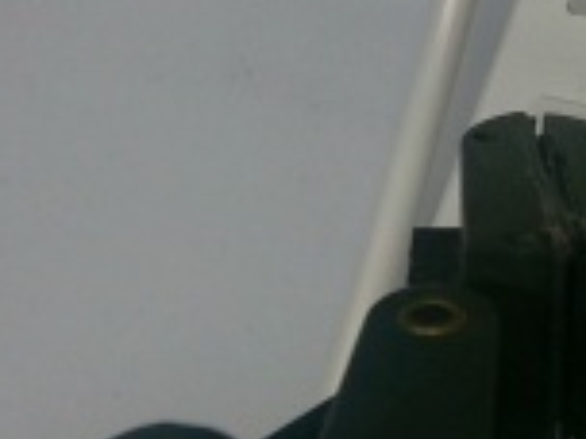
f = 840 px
Could you work out the distance between the spot at pixel (271, 140) and the spot at pixel (194, 298), in mm? roughly 33 millimeters
Could you work out the distance between the spot at pixel (402, 86) and the spot at pixel (564, 290), in mm? roughly 91 millimeters
Could you work out the distance between the spot at pixel (275, 298) and the spot at pixel (237, 155), in mm? roughly 32 millimeters
Work out how far the spot at pixel (275, 298) is from the camera's viewpoint. Report lengths in mm. roughly 158 millimeters
Depth estimate for the spot at pixel (194, 298), please. Report lengths in mm. roughly 167 millimeters
Is the spot at pixel (402, 86) less than 300 millimeters from the camera? yes
